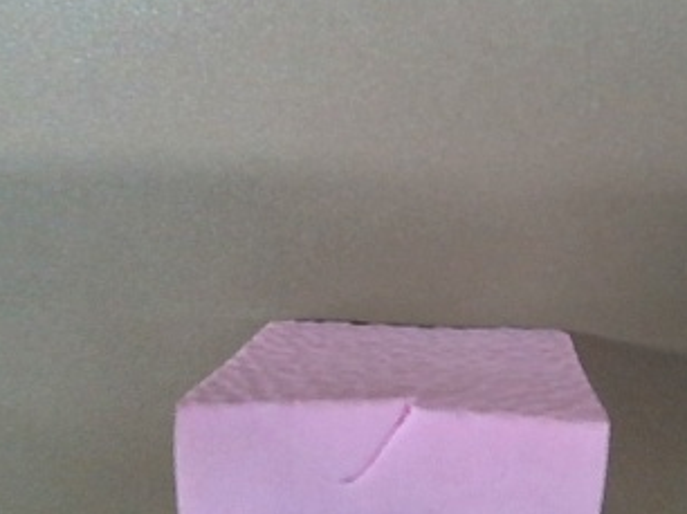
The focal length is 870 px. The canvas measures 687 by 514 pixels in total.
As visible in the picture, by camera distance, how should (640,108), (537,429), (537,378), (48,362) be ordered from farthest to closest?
(48,362) → (640,108) → (537,378) → (537,429)

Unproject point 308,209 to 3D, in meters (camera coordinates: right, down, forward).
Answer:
(-0.006, -0.009, 0.174)

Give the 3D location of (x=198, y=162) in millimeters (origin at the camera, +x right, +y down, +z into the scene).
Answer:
(-28, -19, 177)

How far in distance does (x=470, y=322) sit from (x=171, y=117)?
0.071 metres

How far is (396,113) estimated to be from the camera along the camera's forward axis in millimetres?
167

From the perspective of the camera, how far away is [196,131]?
175mm

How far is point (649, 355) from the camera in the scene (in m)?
0.166

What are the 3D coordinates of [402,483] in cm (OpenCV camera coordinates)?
(0.8, 3.1, 12.0)

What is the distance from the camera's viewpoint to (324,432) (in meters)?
0.120

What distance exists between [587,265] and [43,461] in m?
0.124

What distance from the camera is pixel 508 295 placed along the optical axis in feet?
0.557

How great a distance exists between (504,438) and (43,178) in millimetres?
113

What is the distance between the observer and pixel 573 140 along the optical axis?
0.161 m

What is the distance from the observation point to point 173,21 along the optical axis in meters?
0.172

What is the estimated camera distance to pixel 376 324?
6.94 inches

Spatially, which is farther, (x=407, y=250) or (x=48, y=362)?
(x=48, y=362)

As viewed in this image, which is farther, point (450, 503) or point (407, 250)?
point (407, 250)

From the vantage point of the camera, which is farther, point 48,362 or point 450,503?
point 48,362

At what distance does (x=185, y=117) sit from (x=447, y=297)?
0.204 ft

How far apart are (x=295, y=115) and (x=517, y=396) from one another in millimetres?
74

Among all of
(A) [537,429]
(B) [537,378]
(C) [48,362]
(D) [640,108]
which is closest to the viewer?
(A) [537,429]

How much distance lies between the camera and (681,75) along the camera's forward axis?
15.5cm

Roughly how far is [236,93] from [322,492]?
0.084 metres
